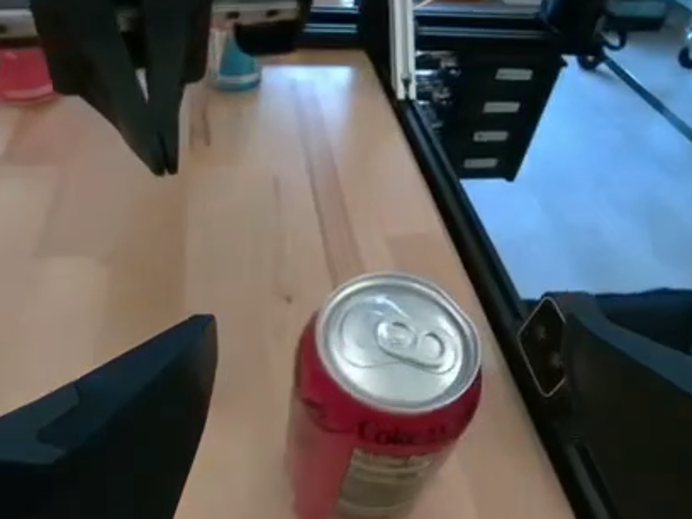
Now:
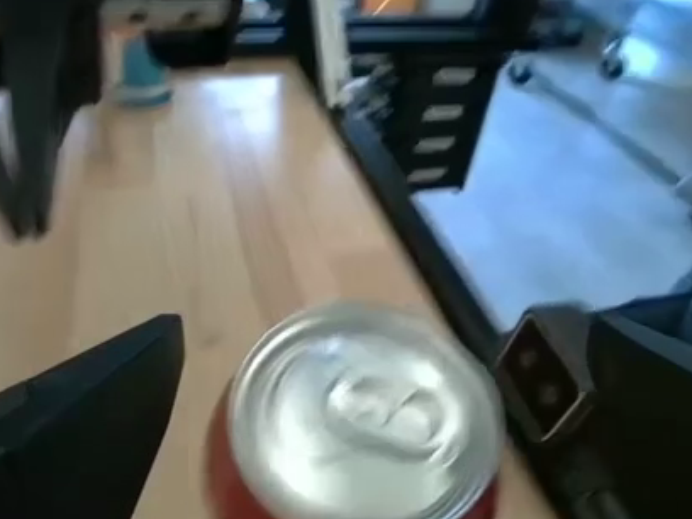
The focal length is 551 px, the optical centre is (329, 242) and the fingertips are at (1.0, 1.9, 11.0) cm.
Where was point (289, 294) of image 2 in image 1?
[353, 262]
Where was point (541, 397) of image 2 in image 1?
[551, 361]
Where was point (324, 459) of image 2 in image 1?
[371, 364]
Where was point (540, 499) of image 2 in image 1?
[536, 439]
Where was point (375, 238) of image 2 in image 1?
[427, 222]
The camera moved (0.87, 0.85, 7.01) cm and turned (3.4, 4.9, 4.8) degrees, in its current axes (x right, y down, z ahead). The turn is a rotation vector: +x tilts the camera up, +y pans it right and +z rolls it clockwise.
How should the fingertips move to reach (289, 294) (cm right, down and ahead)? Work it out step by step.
In image 1: (353, 262)
Lens distortion: small
With the camera's turn undone = (353, 262) rotated by (-3.4, -4.9, -4.8) degrees = (309, 295)
Parallax in x = 309 − 289 = 20 px
Pixels from centre = 309 − 329 = -20 px
Depth = (focal length × move right − pixels from centre × move ahead) / parallax = (551 × 0.87 − (-20) × 7.01) / 20 = (479.37 − (-140.2)) / 20 = 619.57 / 20 = 31.0 cm
Right of the camera = (x − centre x) × depth / focal length = (289 − 329) × 31.0 / 551 = -2.3 cm
Down from the camera = (y − centre y) × depth / focal length = (294 − 242) × 31.0 / 551 = 2.9 cm
Offset = (right, down, depth) − fingertips = (-2.3, 2.9, 31.0) − (1.0, 1.9, 11.0) = (-3.3, 1.0, 20.0) cm
Between the fingers? no
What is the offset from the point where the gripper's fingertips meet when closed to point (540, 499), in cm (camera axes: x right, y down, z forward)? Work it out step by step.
In image 1: (536, 439)
Lens distortion: small
With the camera's turn undone = (536, 439) rotated by (-3.4, -4.9, -4.8) degrees = (505, 454)
Parallax in y = 454 − 499 = -45 px
Pixels from centre = 454 − 242 = 212 px
Depth = (focal length × move down − pixels from centre × move ahead) / parallax = (551 × 0.85 − 212 × 7.01) / (-45) = (468.35 − 1486.12) / (-45) = -1017.77 / (-45) = 22.6 cm
Right of the camera ≈ 8.8 cm
Down from the camera ≈ 10.7 cm
Offset = (right, down, depth) − fingertips = (8.8, 10.7, 22.6) − (1.0, 1.9, 11.0) = (7.8, 8.8, 11.6) cm
Between the fingers? no
